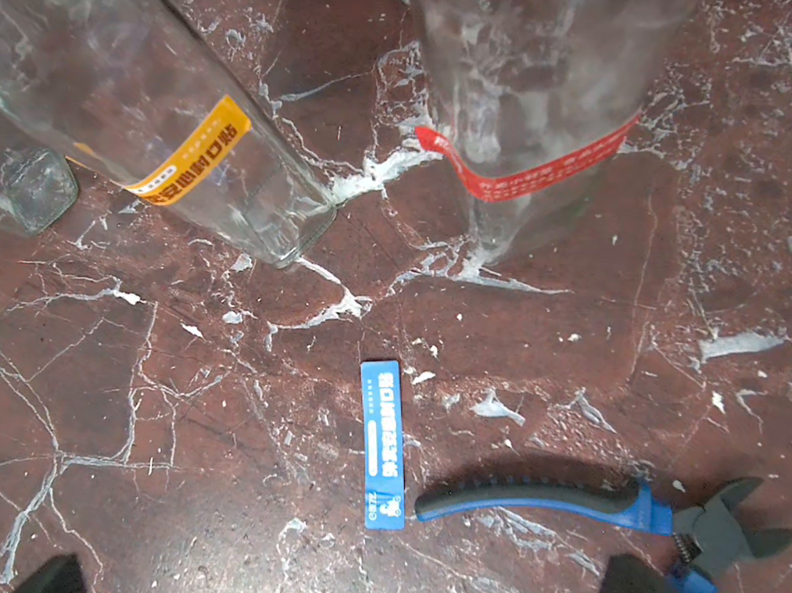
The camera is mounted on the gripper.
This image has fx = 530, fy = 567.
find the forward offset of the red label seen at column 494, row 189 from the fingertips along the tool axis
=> 10.1 cm.
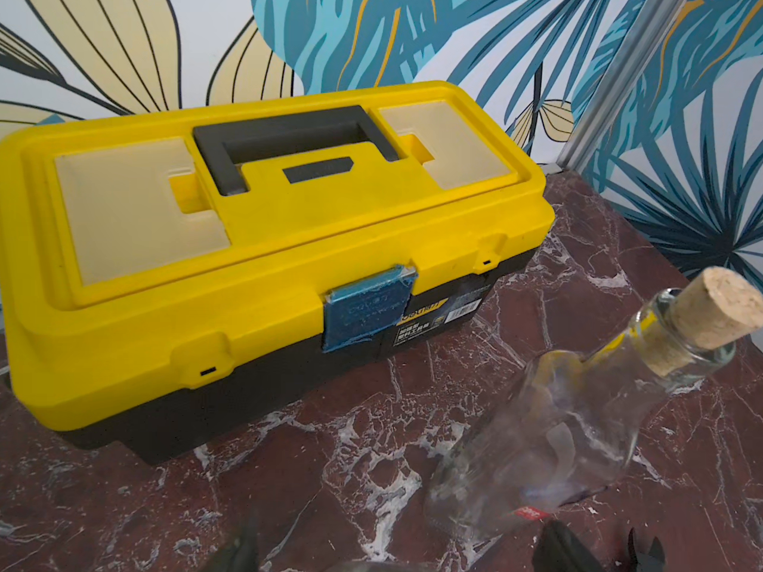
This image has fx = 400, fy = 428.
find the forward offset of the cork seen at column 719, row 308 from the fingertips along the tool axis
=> 4.8 cm.
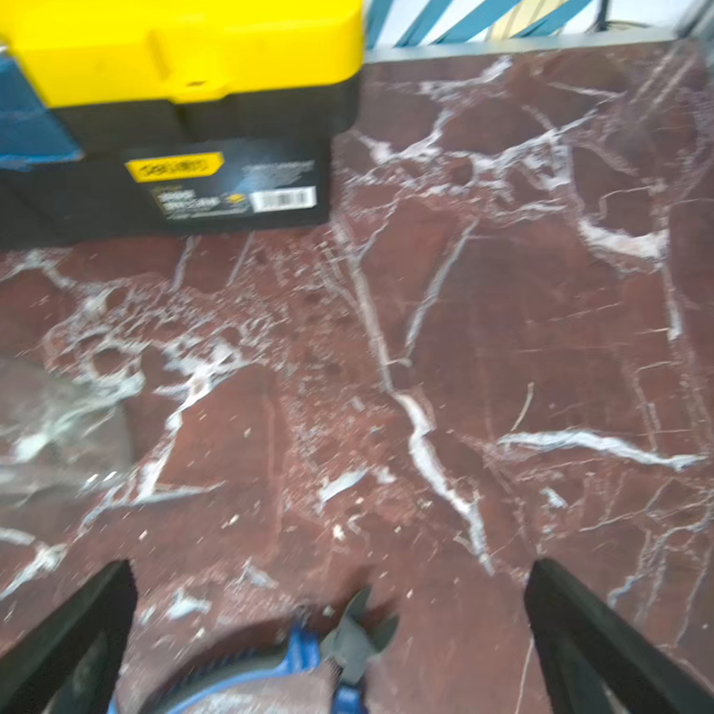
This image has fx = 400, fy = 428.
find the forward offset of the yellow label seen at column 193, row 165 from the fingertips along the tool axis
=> 19.9 cm.
